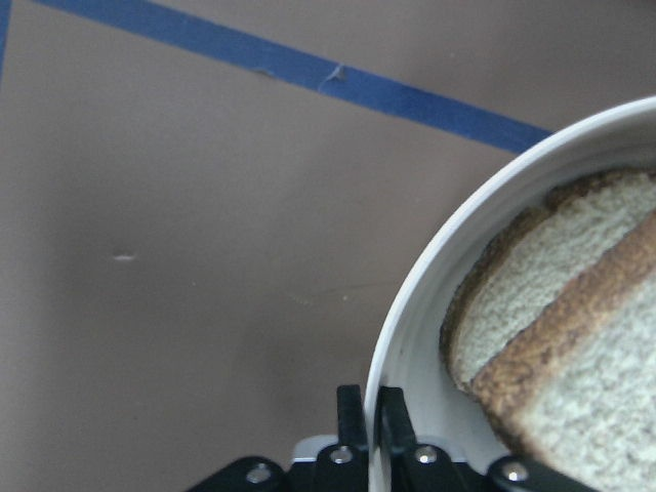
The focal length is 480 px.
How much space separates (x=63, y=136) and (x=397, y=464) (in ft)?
0.444

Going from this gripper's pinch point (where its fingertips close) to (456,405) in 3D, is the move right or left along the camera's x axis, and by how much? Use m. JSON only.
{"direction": "right", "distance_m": 0.033}

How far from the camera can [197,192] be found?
15.3 cm

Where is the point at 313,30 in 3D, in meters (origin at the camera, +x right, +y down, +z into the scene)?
(-0.005, -0.066, 0.143)

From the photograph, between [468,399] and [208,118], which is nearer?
[208,118]

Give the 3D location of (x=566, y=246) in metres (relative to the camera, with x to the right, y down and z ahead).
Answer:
(0.075, 0.000, 0.152)

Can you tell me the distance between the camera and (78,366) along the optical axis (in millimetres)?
166

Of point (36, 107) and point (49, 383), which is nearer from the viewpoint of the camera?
point (36, 107)

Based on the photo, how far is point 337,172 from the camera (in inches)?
6.07

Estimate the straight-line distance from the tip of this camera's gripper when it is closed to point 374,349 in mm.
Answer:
23

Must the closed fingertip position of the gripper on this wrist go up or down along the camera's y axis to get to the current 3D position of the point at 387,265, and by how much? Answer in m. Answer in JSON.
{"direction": "up", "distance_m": 0.051}

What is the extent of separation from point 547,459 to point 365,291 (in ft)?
0.260

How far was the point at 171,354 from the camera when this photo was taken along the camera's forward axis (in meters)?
0.167

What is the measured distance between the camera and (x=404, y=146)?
0.502 feet

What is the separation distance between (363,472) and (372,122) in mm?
101

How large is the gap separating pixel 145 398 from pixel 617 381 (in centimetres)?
15.9

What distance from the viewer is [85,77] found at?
0.470ft

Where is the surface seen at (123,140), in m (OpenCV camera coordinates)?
(-0.065, -0.033, 0.148)

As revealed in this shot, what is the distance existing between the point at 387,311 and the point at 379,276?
0.044ft

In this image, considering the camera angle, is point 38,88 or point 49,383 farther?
point 49,383

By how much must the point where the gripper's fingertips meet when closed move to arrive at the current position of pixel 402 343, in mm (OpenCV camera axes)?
(13, -23, 10)

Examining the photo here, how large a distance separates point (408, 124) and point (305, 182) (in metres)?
0.038

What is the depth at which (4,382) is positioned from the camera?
0.545 ft

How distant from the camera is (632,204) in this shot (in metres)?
0.148

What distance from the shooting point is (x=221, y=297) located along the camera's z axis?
0.163 meters
